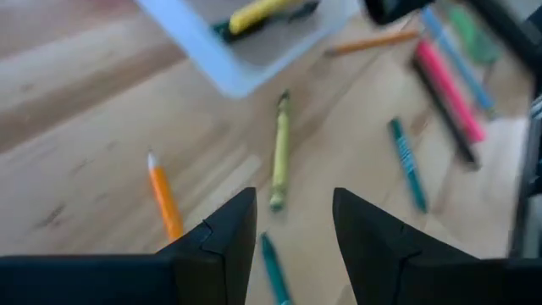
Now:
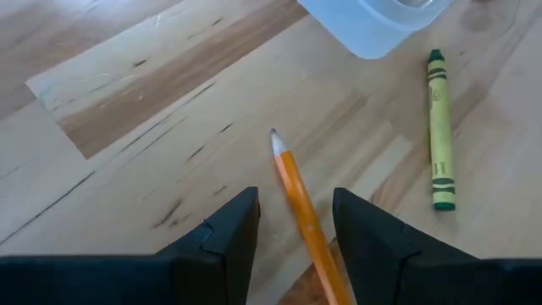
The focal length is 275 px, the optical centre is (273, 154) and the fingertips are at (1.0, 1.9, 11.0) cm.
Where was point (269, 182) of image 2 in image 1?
[143, 191]
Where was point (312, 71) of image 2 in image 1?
[187, 104]
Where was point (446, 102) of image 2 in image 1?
[287, 130]
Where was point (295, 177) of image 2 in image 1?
[165, 187]
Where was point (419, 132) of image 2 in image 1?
[267, 153]
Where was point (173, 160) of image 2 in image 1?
[57, 172]
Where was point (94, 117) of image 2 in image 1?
out of view
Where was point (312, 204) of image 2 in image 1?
[178, 208]
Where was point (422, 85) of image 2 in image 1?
[273, 119]
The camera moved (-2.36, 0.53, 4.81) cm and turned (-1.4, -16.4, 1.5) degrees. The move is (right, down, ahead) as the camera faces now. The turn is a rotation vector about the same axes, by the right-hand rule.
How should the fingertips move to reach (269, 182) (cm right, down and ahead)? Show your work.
Match in image 1: (143, 191)
Lens distortion: small
Corrected for the turn = (143, 191) rotated by (1.4, 16.4, -1.5) degrees = (231, 183)
Shift in x = 231 − 269 = -38 px
Pixels from centre = 231 − 273 = -42 px
Depth = (focal length × move right − pixels from centre × move ahead) ÷ shift = (275 × (-2.36) − (-42) × 4.81) ÷ (-38) = (-649 − (-202.02)) ÷ (-38) = -446.98 ÷ (-38) = 11.8 cm
Right of the camera = (x − centre x) × depth ÷ focal length = (269 − 273) × 11.8 ÷ 275 = -0.2 cm
Down from the camera = (y − centre y) × depth ÷ focal length = (182 − 154) × 11.8 ÷ 275 = 1.2 cm
Offset = (right, down, depth) − fingertips = (-0.2, 1.2, 11.8) − (1.0, 1.9, 11.0) = (-1.2, -0.7, 0.8) cm
If I closed now, would that point be between the fingertips? maybe
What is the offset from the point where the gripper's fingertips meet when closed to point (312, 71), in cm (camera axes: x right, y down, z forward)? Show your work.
Match in image 1: (187, 104)
Lens distortion: small
Corrected for the turn = (187, 104) rotated by (1.4, 16.4, -1.5) degrees = (267, 101)
Shift in x = 267 − 312 = -45 px
Pixels from centre = 267 − 273 = -6 px
Depth = (focal length × move right − pixels from centre × move ahead) ÷ shift = (275 × (-2.36) − (-6) × 4.81) ÷ (-45) = (-649 − (-28.86)) ÷ (-45) = -620.14 ÷ (-45) = 13.8 cm
Right of the camera = (x − centre x) × depth ÷ focal length = (312 − 273) × 13.8 ÷ 275 = 2.0 cm
Down from the camera = (y − centre y) × depth ÷ focal length = (71 − 154) × 13.8 ÷ 275 = -4.2 cm
Offset = (right, down, depth) − fingertips = (2.0, -4.2, 13.8) − (1.0, 1.9, 11.0) = (1.0, -6.1, 2.8) cm
If I closed now, would that point be between the fingertips? no
